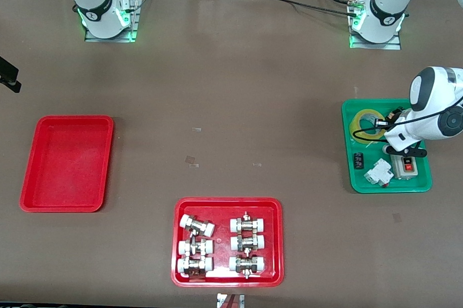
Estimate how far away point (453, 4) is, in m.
1.320
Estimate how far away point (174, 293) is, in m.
0.973
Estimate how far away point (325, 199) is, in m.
1.066
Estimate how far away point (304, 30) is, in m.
1.283
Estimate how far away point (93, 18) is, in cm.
118.0
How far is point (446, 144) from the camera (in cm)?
113.0
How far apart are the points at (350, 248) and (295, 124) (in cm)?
44.7
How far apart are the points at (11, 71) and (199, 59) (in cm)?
72.1
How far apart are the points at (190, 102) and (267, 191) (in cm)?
42.3
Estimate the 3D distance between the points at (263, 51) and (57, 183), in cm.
86.1
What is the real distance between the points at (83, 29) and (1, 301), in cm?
98.4
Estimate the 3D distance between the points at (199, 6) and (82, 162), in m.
0.748
